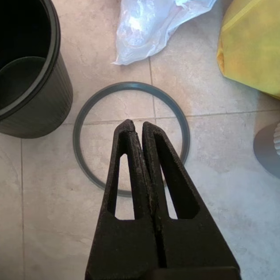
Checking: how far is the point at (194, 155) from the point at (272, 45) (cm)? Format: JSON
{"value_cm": 26}

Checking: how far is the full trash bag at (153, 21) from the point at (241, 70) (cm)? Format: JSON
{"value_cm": 21}

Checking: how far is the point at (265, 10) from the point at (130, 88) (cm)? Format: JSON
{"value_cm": 30}

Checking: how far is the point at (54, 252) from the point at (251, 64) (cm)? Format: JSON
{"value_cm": 56}

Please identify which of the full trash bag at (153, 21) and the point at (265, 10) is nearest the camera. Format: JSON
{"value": "point at (265, 10)"}

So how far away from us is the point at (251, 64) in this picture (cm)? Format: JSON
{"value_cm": 58}

